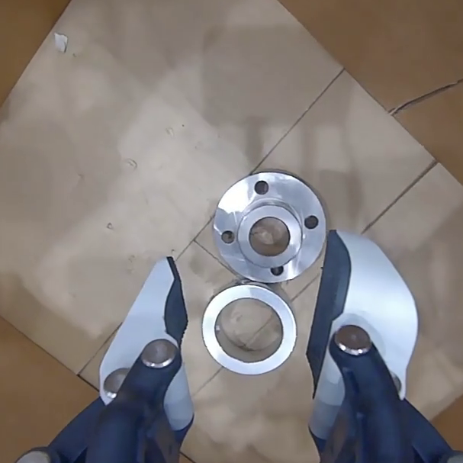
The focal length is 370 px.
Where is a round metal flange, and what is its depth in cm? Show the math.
Location: (268, 236)
Opposite edges: (218, 252), (319, 202)
Span in pixels = √((319 - 218)² + (252 - 202)²) = 113 px
Real span ≈ 5.9 cm
Depth = focal length × real span / span in pixels = 370 × 5.9 / 113 = 19.3 cm
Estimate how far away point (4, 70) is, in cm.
17.9
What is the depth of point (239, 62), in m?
0.186
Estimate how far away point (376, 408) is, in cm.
7.4
